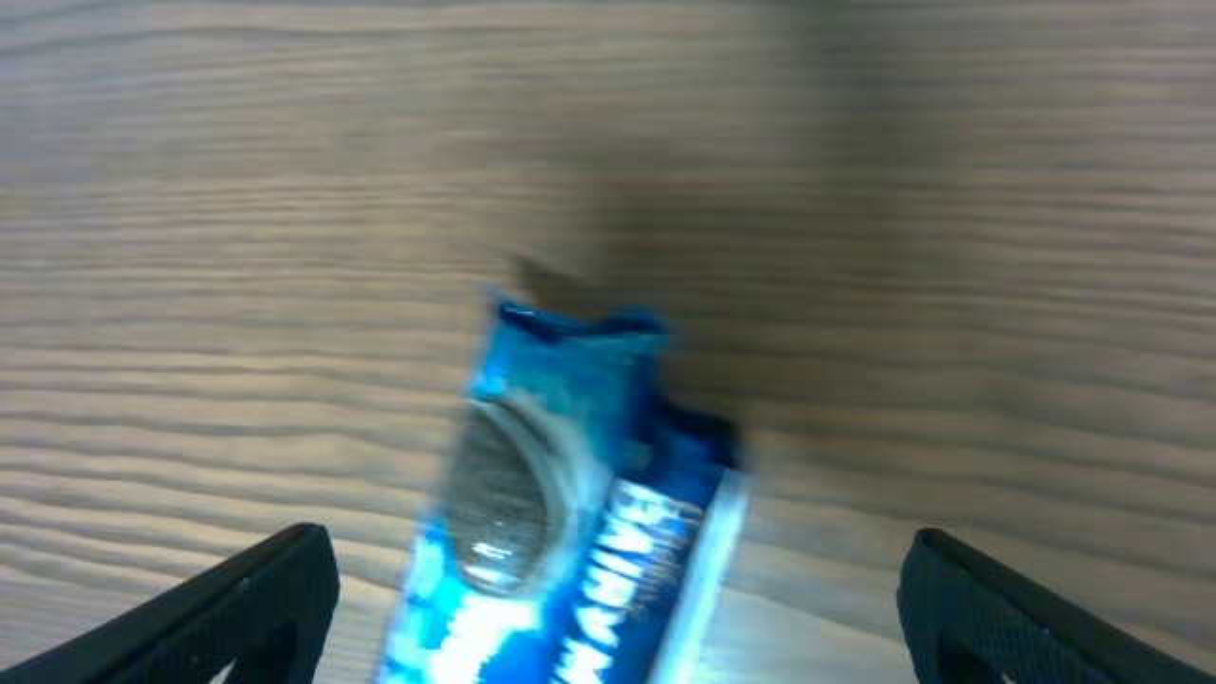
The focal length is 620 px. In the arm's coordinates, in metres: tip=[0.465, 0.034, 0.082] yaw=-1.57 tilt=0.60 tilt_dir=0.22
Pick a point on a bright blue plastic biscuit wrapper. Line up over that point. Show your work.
Bright blue plastic biscuit wrapper: at (580, 529)
Going straight down, the gripper lands at: (644, 508)
Offset right in the image ≈ -0.015 m
Offset up in the image ≈ -0.004 m
Image right, in the arm's axes = (cos(yaw), sin(yaw)) = (cos(-1.57), sin(-1.57)) = (0.001, -1.000)
Image up, in the arm's axes = (-sin(yaw), cos(yaw)) = (1.000, 0.001)
Move = offset right × image right + offset up × image up = -0.015 × (0.001, -1.000) + (-0.004) × (1.000, 0.001) = (-0.004, 0.015) m
Target = tip + move = (0.465, 0.034) + (-0.004, 0.015) = (0.461, 0.049) m
Distance to move = √((-0.004)² + 0.015²) = 0.016 m
Already lined up (within 0.02 m)? 0.016 < 0.02, so yes
